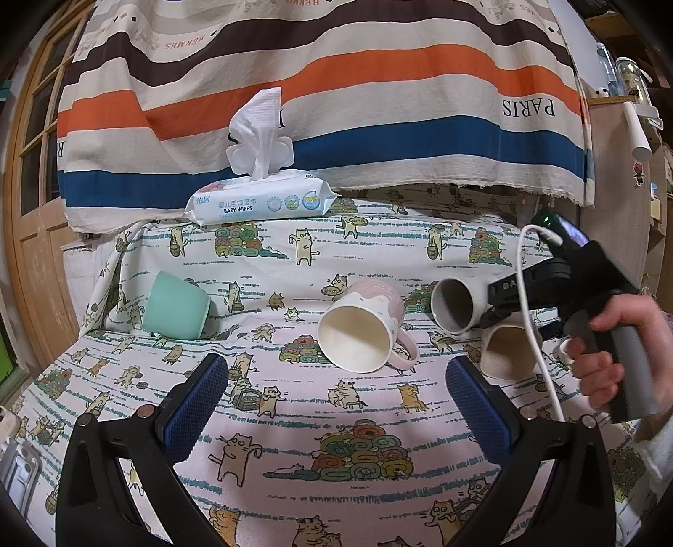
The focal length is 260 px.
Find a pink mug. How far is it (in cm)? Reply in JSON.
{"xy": [361, 332], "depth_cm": 27.5}
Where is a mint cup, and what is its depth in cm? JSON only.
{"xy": [176, 305], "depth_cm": 30.2}
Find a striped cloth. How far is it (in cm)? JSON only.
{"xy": [336, 84], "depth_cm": 32.8}
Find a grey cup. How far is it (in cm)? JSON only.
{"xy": [452, 305], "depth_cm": 37.7}
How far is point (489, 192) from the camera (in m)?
0.518
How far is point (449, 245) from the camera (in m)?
0.370
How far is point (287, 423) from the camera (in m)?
0.199
